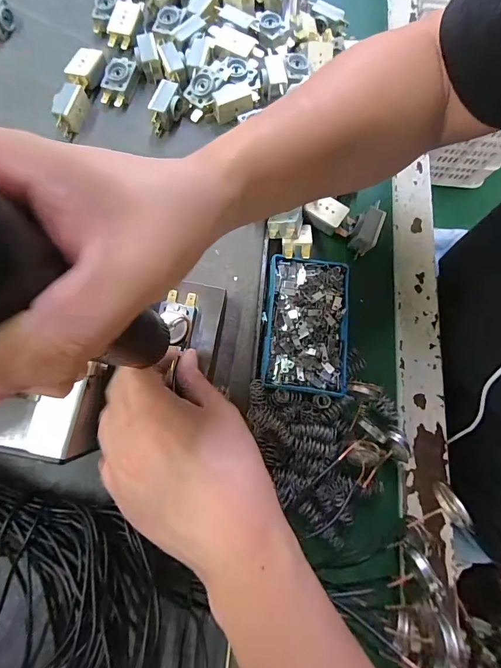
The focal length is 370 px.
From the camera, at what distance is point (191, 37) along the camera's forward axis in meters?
0.322

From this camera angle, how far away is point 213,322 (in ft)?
0.946

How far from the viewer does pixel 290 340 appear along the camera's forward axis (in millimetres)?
333

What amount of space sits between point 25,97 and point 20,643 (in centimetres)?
46.0

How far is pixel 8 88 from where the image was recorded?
1.096 feet

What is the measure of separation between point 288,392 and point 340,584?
0.126 meters

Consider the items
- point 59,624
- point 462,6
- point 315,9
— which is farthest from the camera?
point 315,9

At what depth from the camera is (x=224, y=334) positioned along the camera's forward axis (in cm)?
31.1

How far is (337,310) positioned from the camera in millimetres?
331

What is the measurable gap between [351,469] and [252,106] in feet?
1.123

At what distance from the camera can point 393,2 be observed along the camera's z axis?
40.3 centimetres

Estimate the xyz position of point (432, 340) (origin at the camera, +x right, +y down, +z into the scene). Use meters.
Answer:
(0.163, 0.000, 0.348)

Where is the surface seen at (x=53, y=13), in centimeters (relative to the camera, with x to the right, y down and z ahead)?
(-22.5, -36.6, 35.1)

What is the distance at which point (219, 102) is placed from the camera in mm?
314

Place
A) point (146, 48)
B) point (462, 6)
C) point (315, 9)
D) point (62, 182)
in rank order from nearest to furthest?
point (62, 182)
point (462, 6)
point (146, 48)
point (315, 9)

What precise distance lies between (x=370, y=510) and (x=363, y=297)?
0.173m

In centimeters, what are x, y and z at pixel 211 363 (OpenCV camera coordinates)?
(-3.1, 1.8, 28.9)

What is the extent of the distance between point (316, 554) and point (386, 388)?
0.443ft

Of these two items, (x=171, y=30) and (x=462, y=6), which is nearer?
(x=462, y=6)

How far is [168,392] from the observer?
22.2 cm

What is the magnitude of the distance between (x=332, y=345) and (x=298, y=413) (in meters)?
0.064

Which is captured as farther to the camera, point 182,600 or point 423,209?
point 423,209

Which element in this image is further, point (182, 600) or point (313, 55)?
point (313, 55)
